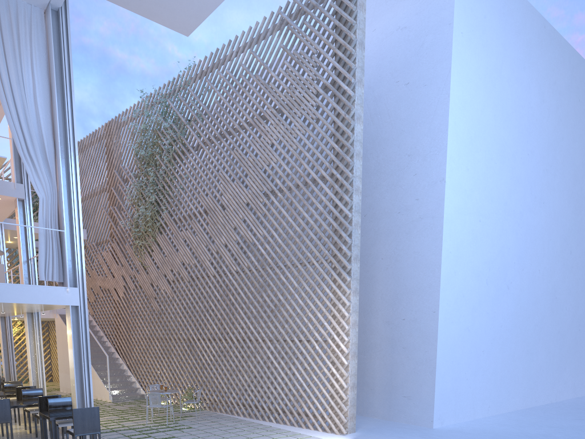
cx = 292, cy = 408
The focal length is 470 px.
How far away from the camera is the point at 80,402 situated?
4.59 meters

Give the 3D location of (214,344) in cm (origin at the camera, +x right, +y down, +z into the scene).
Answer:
(-97, -79, 583)

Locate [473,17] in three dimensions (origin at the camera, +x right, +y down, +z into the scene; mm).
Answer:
(1759, -3804, 4573)

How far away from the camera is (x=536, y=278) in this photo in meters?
6.12

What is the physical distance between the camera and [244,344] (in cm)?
545

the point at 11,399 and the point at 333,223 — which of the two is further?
the point at 11,399

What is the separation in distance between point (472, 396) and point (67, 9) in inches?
212

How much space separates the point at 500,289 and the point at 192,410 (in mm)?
4044

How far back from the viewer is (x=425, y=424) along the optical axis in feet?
16.6

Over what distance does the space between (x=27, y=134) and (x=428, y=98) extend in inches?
148

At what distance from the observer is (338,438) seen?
449cm

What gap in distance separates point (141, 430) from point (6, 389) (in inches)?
77.8

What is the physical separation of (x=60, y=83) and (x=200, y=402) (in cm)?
354

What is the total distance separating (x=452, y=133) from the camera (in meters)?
4.58

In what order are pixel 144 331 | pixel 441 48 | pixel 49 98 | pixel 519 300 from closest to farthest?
pixel 49 98
pixel 441 48
pixel 519 300
pixel 144 331

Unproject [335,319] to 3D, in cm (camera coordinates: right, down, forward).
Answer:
(42, -86, 457)

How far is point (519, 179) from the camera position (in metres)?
5.53

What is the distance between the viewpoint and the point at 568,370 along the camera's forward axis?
23.6ft

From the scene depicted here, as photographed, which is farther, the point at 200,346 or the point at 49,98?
the point at 200,346

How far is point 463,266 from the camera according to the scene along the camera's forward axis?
16.3 ft

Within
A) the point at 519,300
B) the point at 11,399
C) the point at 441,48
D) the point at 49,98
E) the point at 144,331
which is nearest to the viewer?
the point at 49,98

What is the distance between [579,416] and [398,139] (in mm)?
3860

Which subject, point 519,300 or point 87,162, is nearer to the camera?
point 519,300
